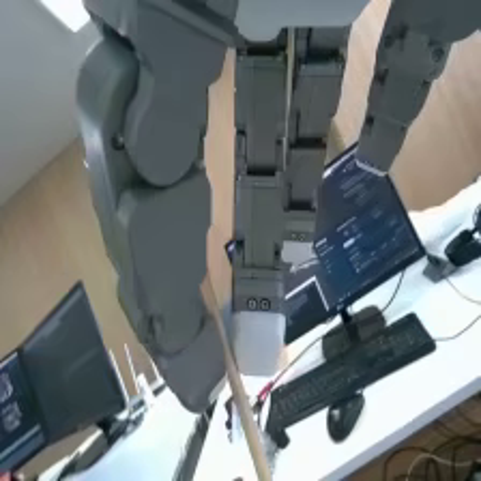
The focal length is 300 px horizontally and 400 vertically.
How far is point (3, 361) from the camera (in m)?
1.15
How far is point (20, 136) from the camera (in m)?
2.47
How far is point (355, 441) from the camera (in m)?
0.57
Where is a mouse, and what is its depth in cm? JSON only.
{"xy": [342, 415], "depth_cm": 61.3}
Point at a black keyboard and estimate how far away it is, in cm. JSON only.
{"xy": [404, 342], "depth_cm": 70.6}
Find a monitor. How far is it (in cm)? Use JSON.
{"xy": [63, 381], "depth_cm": 99.7}
